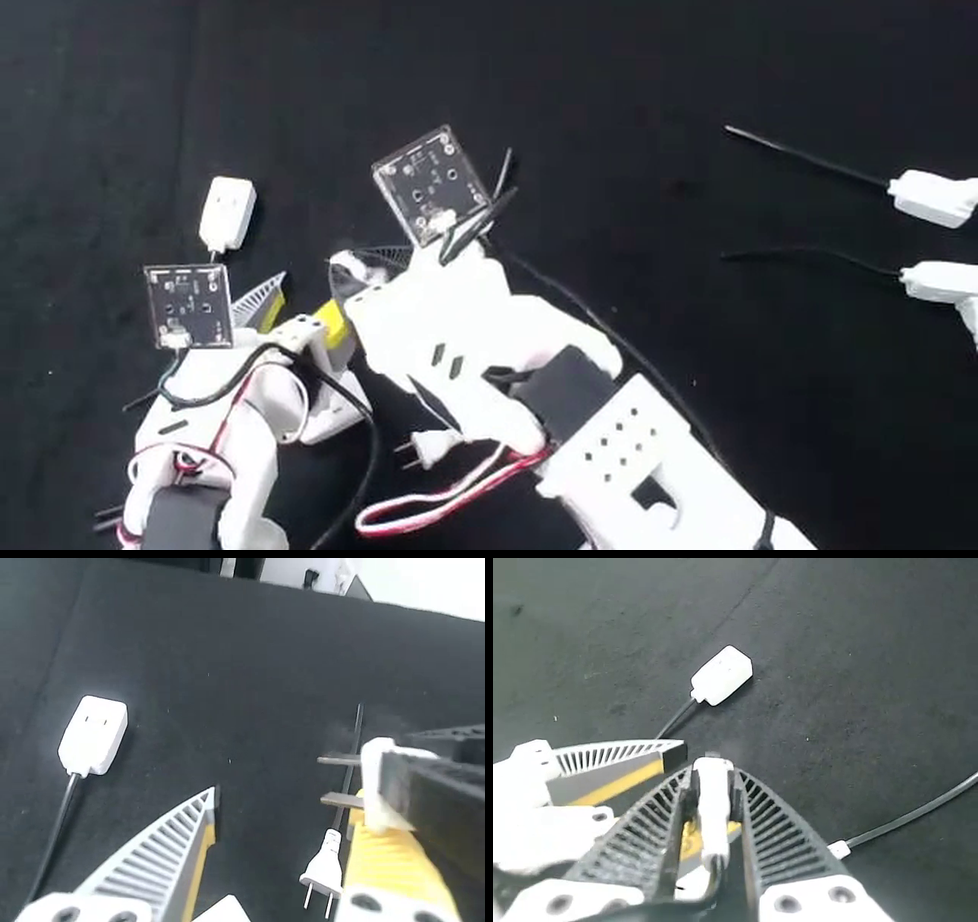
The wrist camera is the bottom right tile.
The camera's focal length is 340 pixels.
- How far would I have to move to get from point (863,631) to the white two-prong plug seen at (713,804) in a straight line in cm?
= 24.4
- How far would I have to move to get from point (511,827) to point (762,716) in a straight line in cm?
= 19.7
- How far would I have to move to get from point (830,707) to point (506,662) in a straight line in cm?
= 33.0
